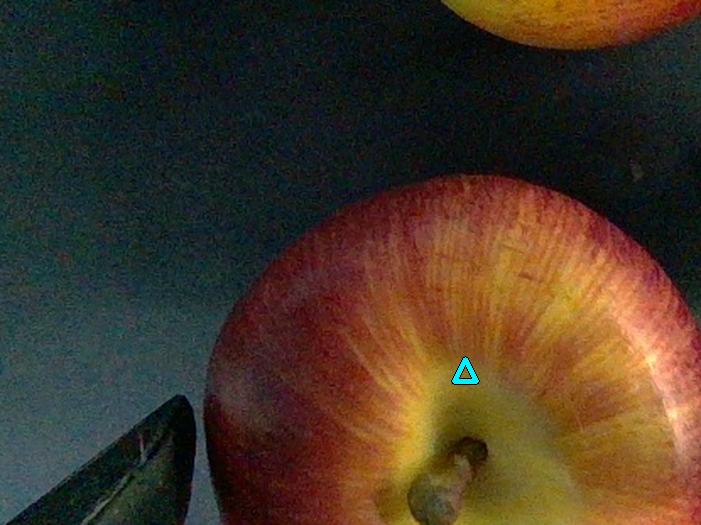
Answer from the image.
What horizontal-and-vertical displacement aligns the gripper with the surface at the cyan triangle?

2 mm left / 19 mm up

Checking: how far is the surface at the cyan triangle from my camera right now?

82 mm

